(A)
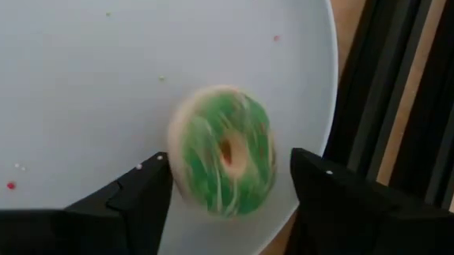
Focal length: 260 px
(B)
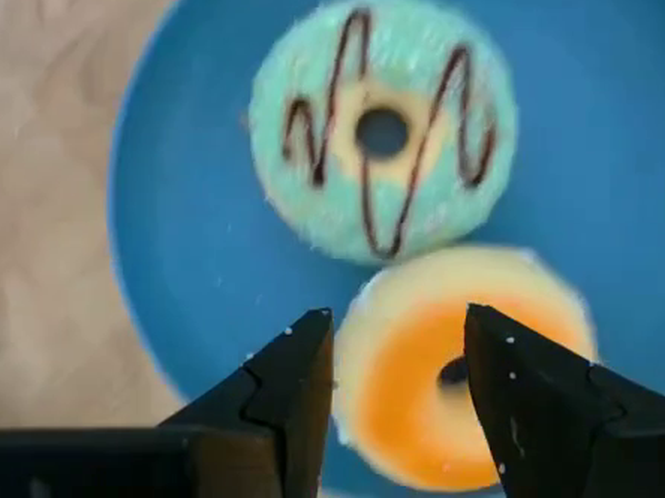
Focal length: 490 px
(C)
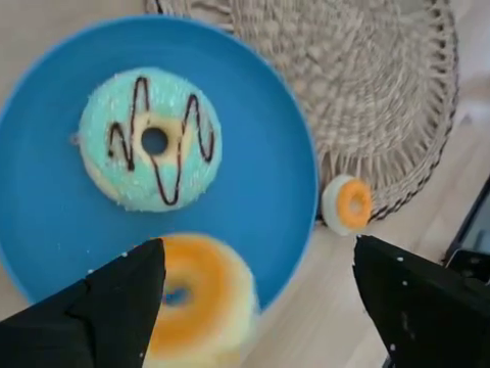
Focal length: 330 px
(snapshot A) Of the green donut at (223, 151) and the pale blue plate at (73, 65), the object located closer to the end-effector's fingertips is the green donut.
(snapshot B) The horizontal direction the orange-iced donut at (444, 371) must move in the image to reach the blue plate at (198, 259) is left.
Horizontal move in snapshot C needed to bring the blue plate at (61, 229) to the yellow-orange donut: right.
